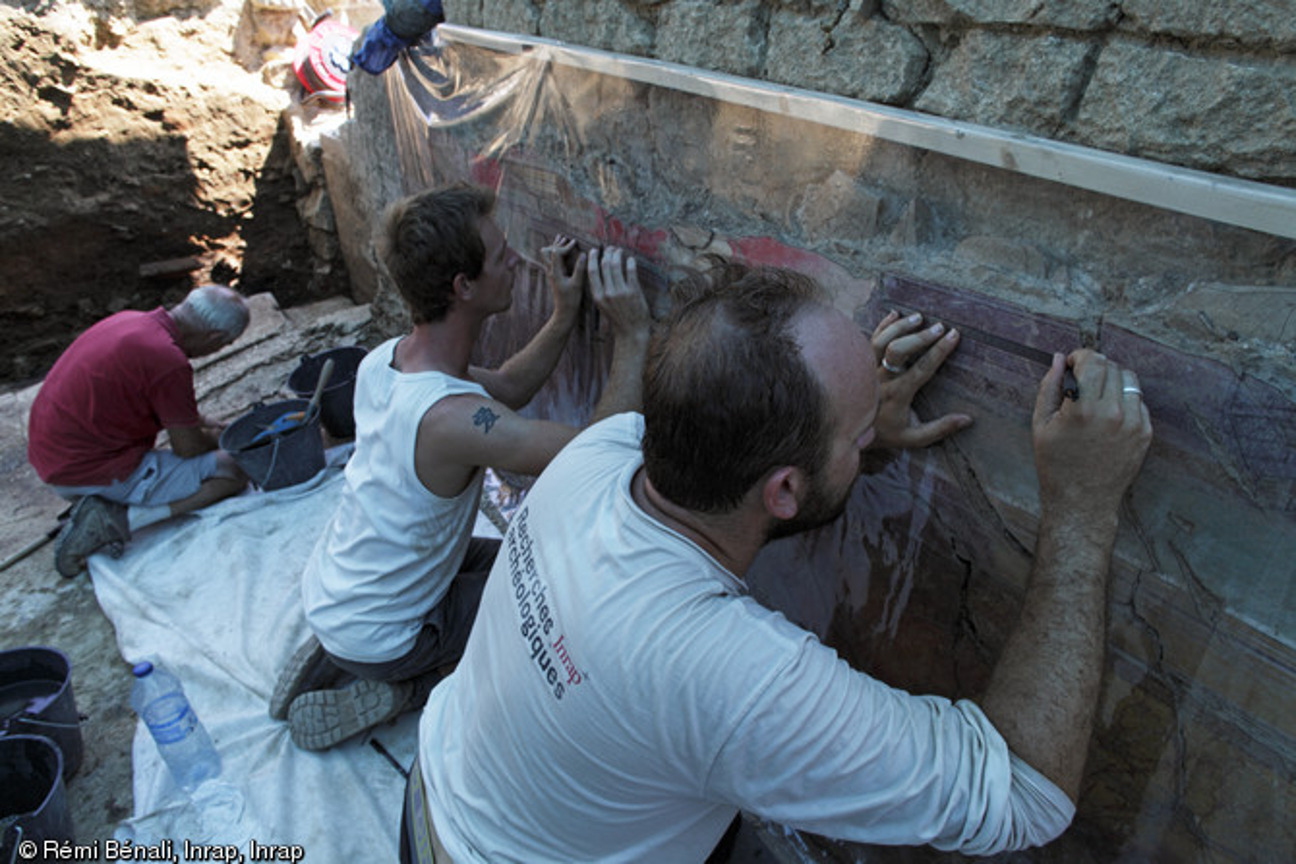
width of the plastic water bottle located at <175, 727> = 0.09 m
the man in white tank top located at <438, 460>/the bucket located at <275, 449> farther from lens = the bucket
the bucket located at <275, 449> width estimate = 0.30 m
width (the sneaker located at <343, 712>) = 0.09 m
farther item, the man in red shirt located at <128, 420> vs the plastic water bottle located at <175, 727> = the man in red shirt
